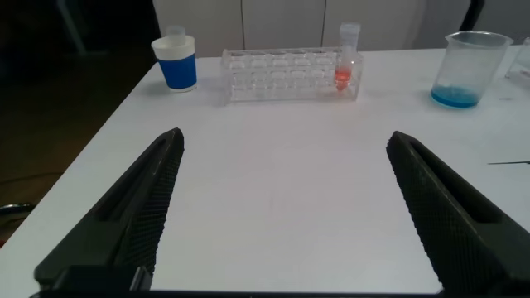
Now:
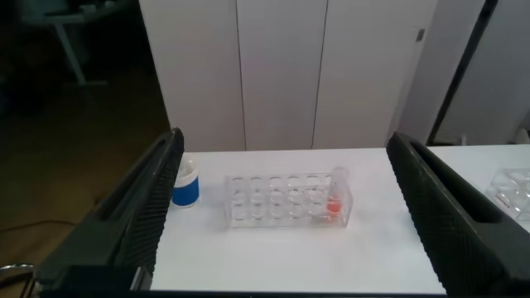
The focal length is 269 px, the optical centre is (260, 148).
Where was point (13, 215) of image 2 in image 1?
[16, 169]
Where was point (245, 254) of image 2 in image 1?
[246, 121]
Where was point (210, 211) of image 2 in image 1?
[209, 93]
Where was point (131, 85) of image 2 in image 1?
[132, 54]
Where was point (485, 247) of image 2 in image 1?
on the gripper
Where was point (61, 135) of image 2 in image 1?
[63, 99]
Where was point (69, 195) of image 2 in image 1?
[70, 151]
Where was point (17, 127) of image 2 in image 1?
[19, 93]
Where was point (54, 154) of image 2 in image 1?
[55, 116]
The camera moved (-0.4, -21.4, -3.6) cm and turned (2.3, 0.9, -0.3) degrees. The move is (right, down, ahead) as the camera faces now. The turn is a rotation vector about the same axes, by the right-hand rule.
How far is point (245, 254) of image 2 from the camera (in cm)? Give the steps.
In image 1: (246, 121)
Lens distortion: small
Without the rotation = (246, 121) rotated by (-2.3, -0.9, 0.3) degrees = (242, 132)
Disparity in y = 132 - 254 = -122 px
Pixels from centre = 132 - 148 = -16 px
Depth = (focal length * move down - pixels from centre * move ahead) / disparity = (269 * (-21.4) - (-16) * (-3.6)) / (-122) = (-5756.6 - 57.6) / (-122) = -5814.2 / (-122) = 47.7 cm
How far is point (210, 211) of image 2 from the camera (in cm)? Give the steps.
In image 1: (209, 93)
Lens distortion: small
Without the rotation = (209, 93) rotated by (-2.3, -0.9, 0.3) degrees = (205, 104)
Disparity in y = 104 - 211 = -107 px
Pixels from centre = 104 - 148 = -44 px
Depth = (focal length * move down - pixels from centre * move ahead) / disparity = (269 * (-21.4) - (-44) * (-3.6)) / (-107) = (-5756.6 - 158.4) / (-107) = -5915 / (-107) = 55.3 cm
